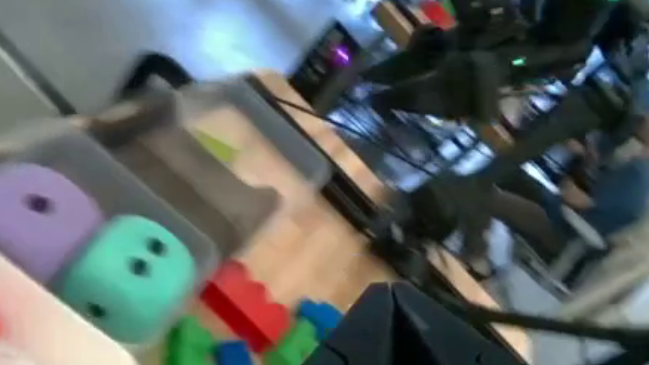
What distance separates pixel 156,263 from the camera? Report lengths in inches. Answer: 15.8 in
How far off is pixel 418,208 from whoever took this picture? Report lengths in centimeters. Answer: 76.3 cm
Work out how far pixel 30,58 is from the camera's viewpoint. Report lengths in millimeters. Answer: 1779 mm
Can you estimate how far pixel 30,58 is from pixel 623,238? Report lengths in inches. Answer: 92.1 in
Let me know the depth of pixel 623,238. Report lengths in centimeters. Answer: 185.5 cm
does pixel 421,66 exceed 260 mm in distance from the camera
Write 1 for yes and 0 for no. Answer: 1
